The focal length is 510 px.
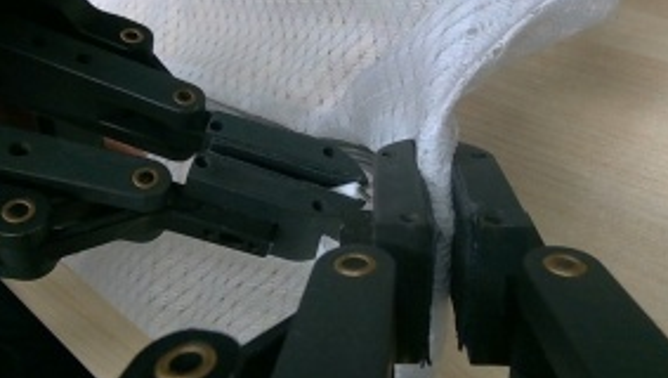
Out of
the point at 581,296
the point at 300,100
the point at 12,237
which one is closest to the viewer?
the point at 581,296

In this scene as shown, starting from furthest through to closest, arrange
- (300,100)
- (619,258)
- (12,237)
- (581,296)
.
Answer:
(300,100) > (619,258) > (12,237) > (581,296)

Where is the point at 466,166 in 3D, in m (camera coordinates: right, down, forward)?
(0.025, -0.004, 0.093)

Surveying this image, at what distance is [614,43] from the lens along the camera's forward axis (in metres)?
0.158

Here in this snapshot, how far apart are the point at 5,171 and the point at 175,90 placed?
0.040 m

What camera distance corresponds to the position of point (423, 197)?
0.278 feet

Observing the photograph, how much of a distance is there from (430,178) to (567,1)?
0.057 meters

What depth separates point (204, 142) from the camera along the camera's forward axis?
0.434 ft

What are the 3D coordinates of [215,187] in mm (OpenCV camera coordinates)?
(-26, -1, 120)

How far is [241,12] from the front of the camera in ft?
0.703

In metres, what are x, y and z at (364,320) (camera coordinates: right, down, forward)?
(0.004, 0.015, 0.062)

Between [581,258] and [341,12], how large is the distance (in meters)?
0.143

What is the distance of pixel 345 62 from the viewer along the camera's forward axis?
0.185 metres

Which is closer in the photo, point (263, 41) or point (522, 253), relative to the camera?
point (522, 253)

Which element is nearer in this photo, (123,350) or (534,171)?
(534,171)

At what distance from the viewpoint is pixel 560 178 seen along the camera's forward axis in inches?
6.05

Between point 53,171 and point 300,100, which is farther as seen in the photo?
point 300,100

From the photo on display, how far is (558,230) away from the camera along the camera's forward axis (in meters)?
0.149

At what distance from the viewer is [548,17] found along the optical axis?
0.363 ft

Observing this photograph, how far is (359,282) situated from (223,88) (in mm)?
165

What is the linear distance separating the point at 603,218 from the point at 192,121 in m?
0.118

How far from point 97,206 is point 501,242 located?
8.5cm

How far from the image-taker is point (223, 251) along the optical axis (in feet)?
0.639
